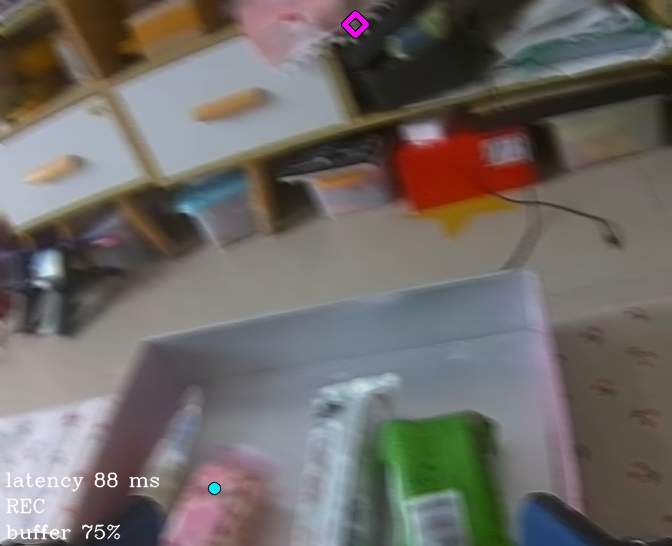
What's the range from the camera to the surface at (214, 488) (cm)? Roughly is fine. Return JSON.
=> {"value_cm": 32}
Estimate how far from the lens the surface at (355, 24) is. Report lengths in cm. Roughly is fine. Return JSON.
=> {"value_cm": 96}
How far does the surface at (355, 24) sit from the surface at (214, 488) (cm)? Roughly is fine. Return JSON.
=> {"value_cm": 81}
